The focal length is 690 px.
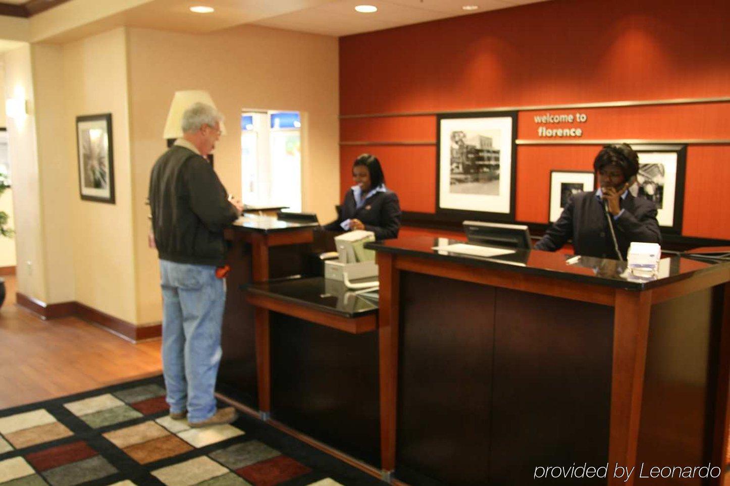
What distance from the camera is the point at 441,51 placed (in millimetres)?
6266

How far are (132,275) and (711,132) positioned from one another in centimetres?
458

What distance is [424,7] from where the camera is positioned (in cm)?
575

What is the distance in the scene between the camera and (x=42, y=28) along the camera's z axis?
6.11 m

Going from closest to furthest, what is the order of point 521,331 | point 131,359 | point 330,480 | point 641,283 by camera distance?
point 641,283
point 521,331
point 330,480
point 131,359

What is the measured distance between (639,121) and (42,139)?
5.20 m

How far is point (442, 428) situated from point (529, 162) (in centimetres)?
320

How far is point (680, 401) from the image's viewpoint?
2.73 metres

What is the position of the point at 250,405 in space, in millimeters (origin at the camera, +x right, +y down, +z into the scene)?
(-710, 1006, 4293)

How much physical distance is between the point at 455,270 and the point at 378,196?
2.22m

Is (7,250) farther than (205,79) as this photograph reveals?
Yes

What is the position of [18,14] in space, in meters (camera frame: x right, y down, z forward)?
(-3.14, -2.07, 6.29)

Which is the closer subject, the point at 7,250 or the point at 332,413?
the point at 332,413

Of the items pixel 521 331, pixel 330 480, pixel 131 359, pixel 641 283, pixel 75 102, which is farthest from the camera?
pixel 75 102

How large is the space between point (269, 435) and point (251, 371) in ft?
1.65

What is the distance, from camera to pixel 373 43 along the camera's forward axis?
270 inches

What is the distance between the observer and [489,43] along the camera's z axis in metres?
5.88

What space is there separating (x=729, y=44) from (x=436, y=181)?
266 cm

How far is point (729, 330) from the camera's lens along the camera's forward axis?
2824 millimetres

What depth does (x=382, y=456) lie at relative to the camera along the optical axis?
11.0 feet

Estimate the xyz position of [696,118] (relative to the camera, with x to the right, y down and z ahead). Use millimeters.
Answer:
(2280, -854, 4773)

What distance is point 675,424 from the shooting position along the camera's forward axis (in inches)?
108

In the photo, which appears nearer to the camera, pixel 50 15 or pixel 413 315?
pixel 413 315
